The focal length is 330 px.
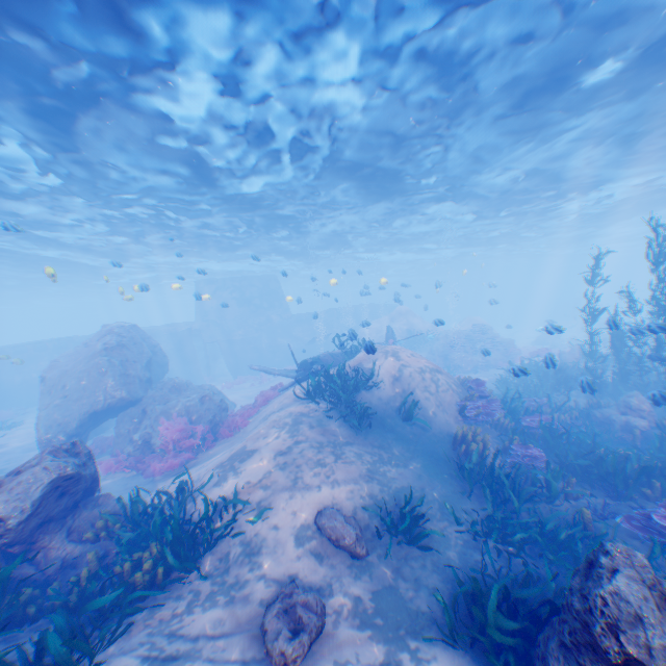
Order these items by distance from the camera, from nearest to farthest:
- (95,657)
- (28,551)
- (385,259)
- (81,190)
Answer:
(95,657)
(28,551)
(81,190)
(385,259)

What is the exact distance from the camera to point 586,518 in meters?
7.04

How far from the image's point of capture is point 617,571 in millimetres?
3566

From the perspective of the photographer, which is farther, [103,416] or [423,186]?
[423,186]

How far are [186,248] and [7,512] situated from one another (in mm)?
27642

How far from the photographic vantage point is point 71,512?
740 centimetres

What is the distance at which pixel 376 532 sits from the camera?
21.7ft

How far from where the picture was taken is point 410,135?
14391 mm

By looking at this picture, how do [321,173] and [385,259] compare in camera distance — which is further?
[385,259]

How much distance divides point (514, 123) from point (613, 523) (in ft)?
48.6

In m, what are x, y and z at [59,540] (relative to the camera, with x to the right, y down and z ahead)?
(-5.69, 4.33, 6.94)

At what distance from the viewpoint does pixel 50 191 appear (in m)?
16.8

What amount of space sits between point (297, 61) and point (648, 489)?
1487 cm

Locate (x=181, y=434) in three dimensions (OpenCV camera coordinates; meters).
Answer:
(-5.80, 3.88, 12.75)

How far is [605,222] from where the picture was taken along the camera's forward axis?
3444cm

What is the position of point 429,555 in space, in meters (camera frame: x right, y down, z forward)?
(1.96, 4.52, 6.78)

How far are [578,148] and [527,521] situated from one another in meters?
18.5

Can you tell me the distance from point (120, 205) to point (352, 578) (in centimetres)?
2177

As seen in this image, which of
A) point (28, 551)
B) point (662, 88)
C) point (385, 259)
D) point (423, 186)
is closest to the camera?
point (28, 551)

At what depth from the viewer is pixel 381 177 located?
18.5 metres

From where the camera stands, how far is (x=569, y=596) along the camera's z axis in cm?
384

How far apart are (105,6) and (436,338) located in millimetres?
28618
